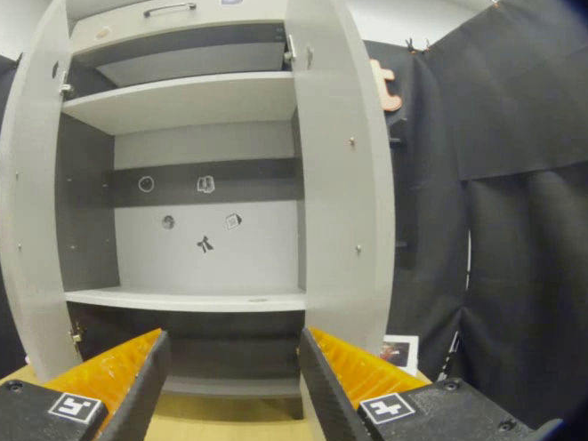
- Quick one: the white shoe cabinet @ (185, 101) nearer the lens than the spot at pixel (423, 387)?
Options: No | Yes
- No
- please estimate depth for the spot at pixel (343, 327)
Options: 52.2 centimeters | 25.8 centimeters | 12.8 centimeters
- 25.8 centimeters
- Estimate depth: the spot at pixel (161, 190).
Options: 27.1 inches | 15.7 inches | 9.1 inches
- 27.1 inches
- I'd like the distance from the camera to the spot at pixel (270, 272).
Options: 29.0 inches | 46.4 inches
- 29.0 inches
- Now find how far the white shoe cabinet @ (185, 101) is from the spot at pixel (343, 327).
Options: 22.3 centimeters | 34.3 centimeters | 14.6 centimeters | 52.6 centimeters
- 52.6 centimeters
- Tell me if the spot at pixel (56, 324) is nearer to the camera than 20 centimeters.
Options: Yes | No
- No
